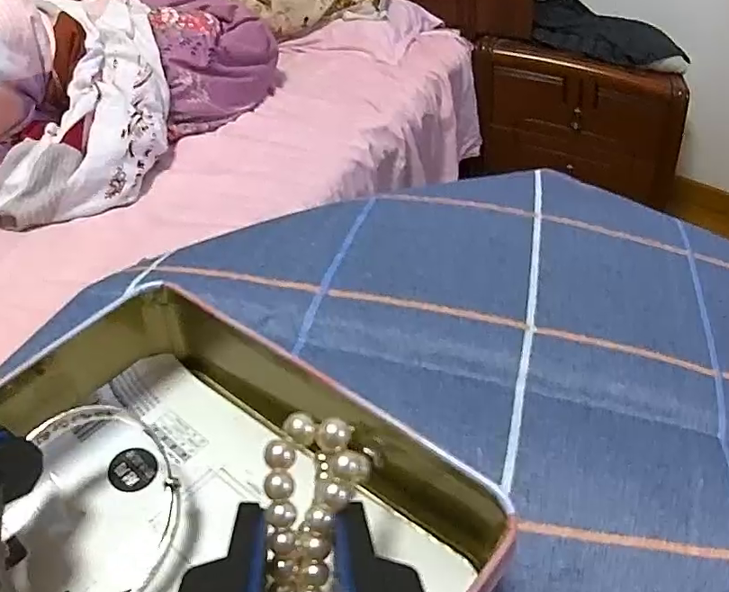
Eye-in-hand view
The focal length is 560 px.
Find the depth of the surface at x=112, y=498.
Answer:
16.6 centimetres from the camera.
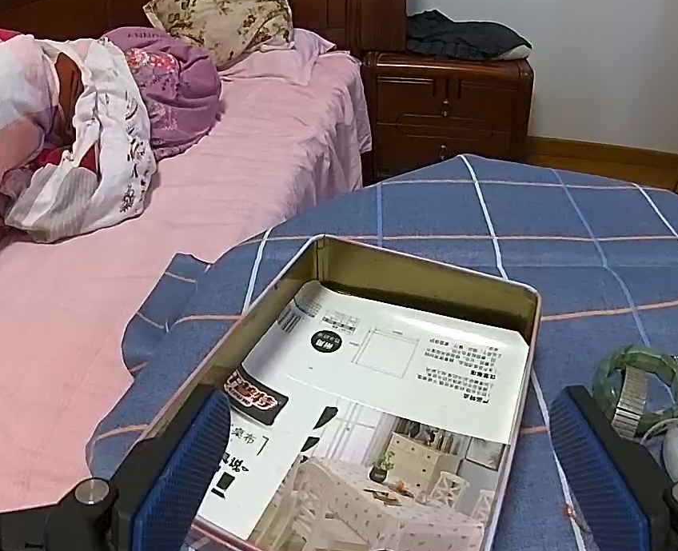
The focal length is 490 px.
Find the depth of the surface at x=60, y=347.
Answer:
50.9 centimetres from the camera.
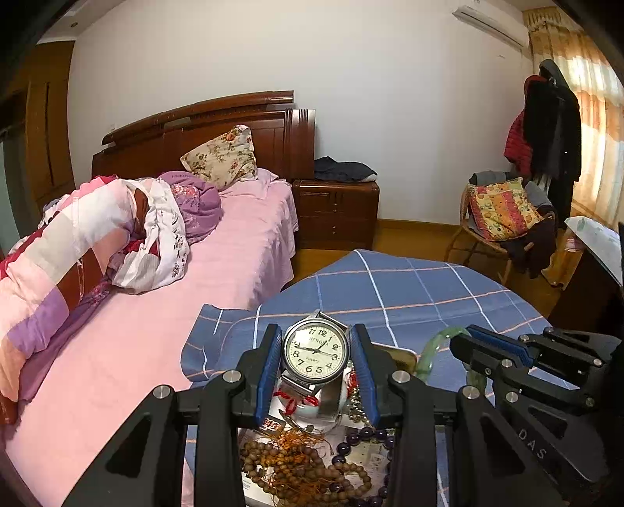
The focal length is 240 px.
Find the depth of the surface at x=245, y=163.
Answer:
122.1 centimetres from the camera.
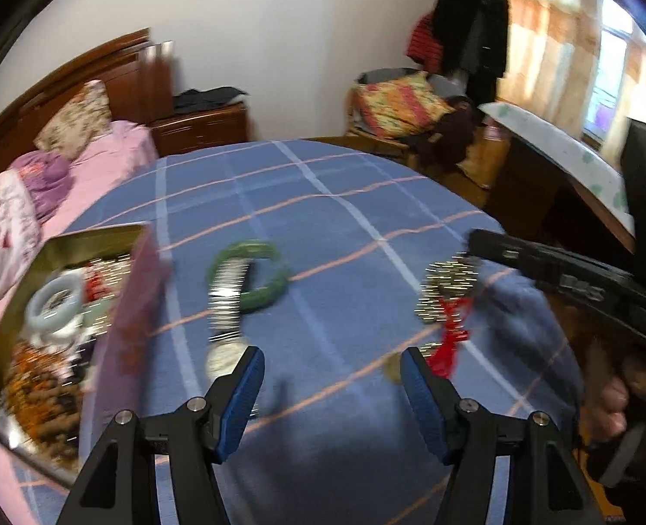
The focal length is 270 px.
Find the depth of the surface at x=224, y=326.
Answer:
16.6 centimetres from the camera.
